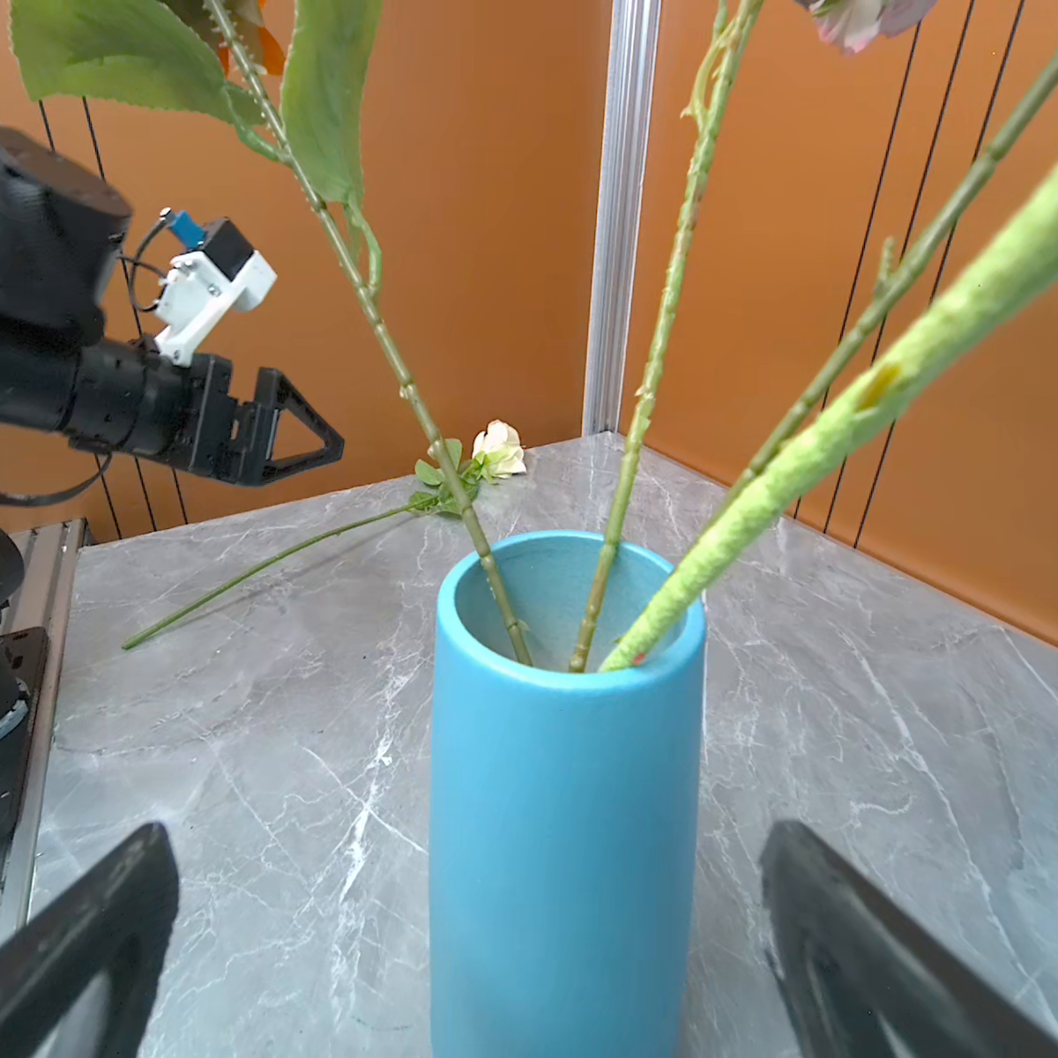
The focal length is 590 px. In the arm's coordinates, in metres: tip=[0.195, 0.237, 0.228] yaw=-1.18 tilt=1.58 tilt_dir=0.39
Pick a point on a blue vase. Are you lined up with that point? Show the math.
Blue vase: at (566, 778)
Going straight down, the gripper lands: below the picture
Offset right in the picture ≈ 0.025 m
Offset up in the picture ≈ 0.036 m
Picture right, in the arm's axes = (cos(yaw), sin(yaw)) = (cos(-1.18), sin(-1.18)) = (0.381, -0.925)
Picture up, in the arm's axes = (-sin(yaw), cos(yaw)) = (0.925, 0.381)
Move = offset right · picture right + offset up · picture up = 0.025 · (0.381, -0.925) + 0.036 · (0.925, 0.381) = (0.043, -0.009) m
Target = tip + move = (0.195, 0.237) + (0.043, -0.009) = (0.238, 0.228) m
Length of the move = √(0.043² + (-0.009)²) = 0.044 m
Lined up (within 0.02 m)? 0.044 ≥ 0.02, so no
